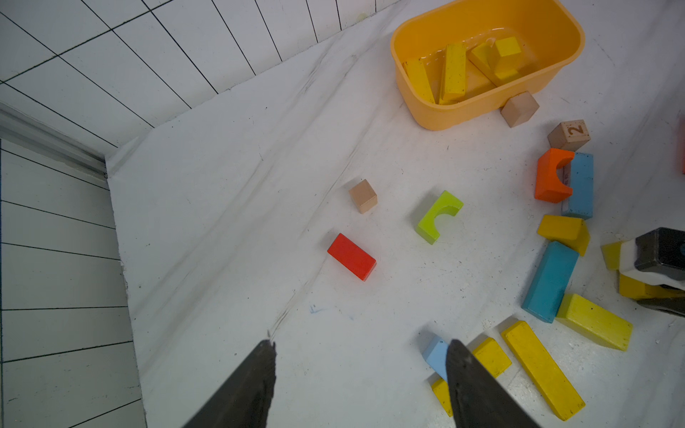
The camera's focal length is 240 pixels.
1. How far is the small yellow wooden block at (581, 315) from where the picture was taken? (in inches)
10.3 in.
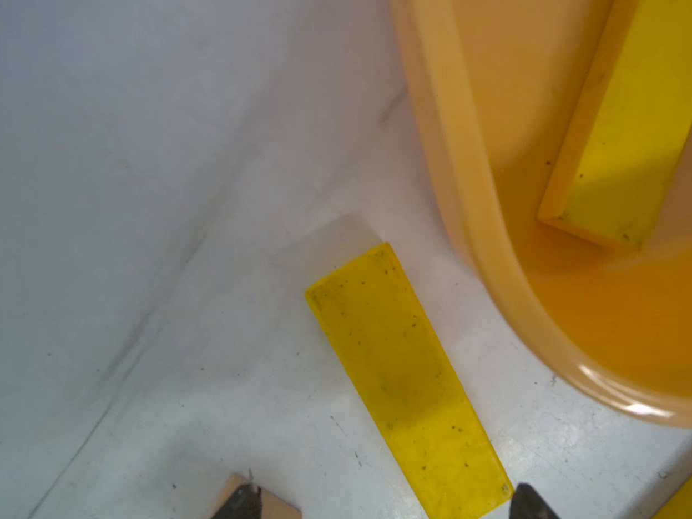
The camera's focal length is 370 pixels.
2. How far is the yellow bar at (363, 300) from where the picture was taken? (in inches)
4.4 in.
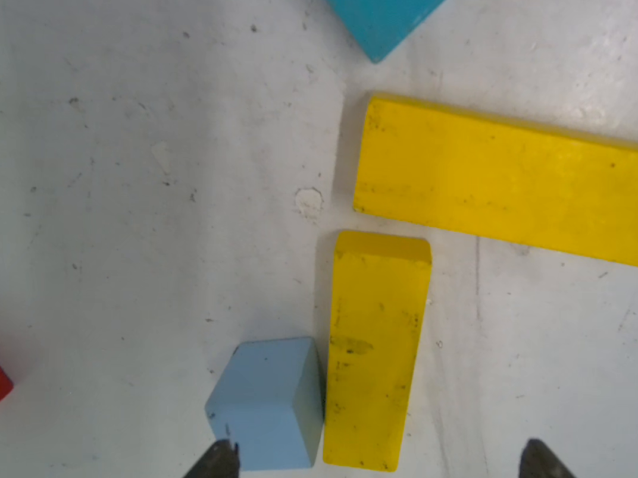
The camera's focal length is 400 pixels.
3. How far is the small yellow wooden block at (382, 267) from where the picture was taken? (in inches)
4.6 in.
